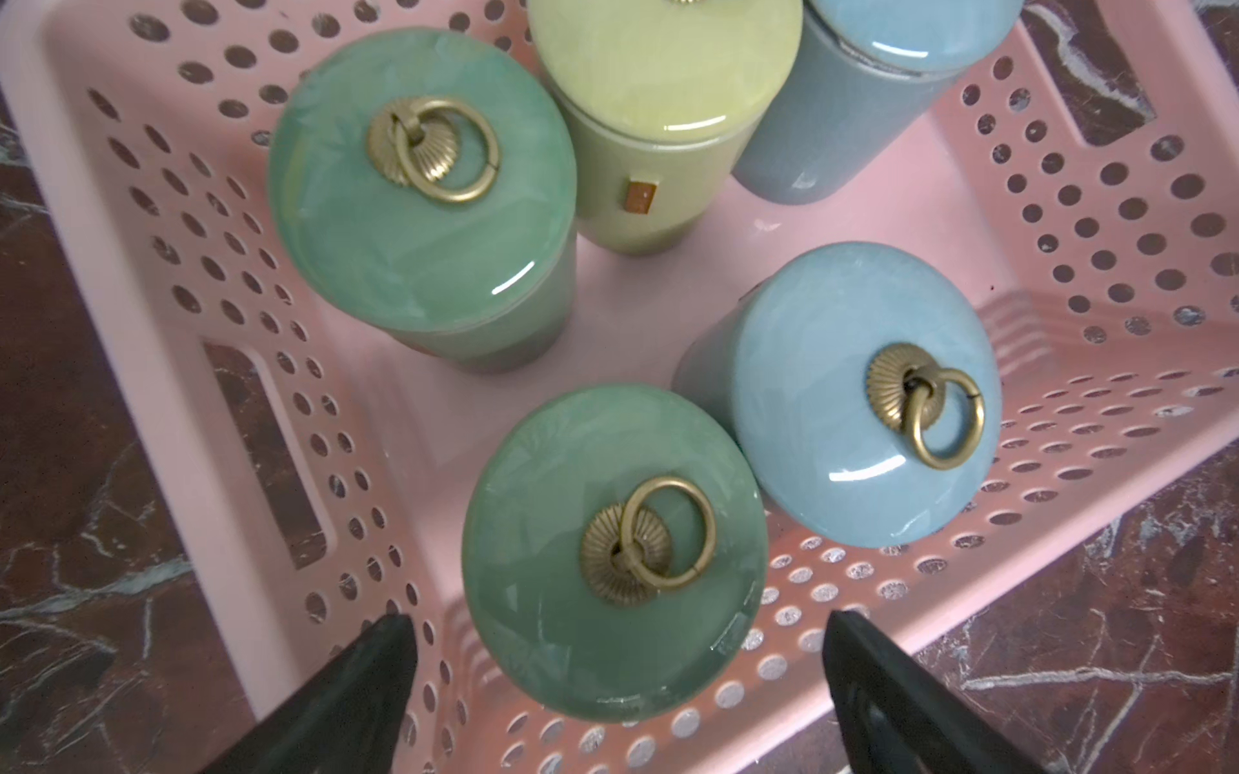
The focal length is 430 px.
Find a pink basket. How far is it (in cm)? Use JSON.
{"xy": [144, 87], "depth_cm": 13.7}
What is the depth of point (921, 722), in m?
0.07
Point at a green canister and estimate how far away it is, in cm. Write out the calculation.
Position in the image: (423, 170)
Edge pixels: (269, 197), (573, 200)
Apparent span = sqrt((573 - 269)^2 + (200 - 197)^2) = 304 px
Physical span ≈ 7.7 cm
Distance from the camera = focal length * physical span / apparent span = 430 * 7.7 / 304 = 10.9 cm
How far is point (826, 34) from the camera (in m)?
0.13
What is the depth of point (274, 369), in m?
0.14
